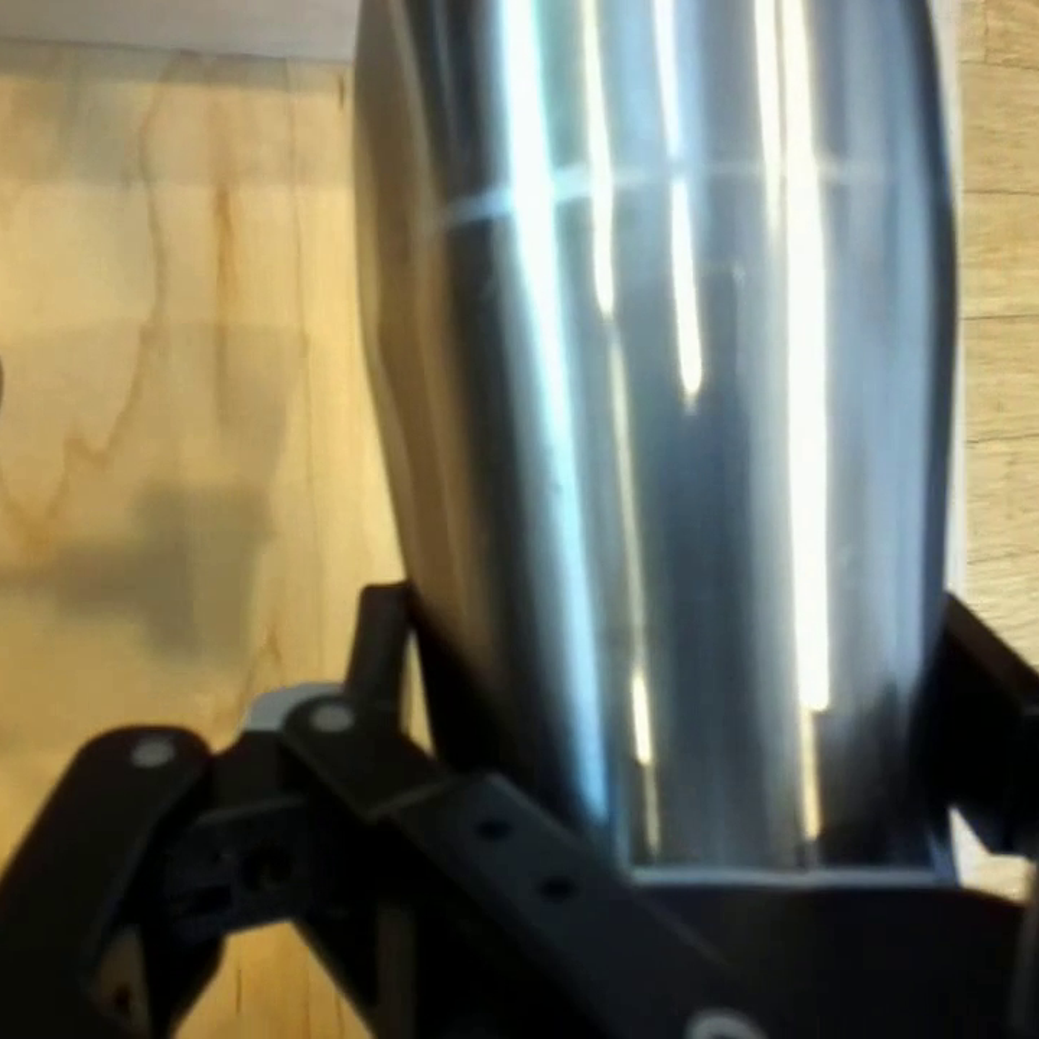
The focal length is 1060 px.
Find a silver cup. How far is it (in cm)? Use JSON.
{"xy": [655, 199], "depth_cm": 12.1}
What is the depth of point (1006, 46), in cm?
111.7
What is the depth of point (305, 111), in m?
0.273
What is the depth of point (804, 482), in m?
0.127
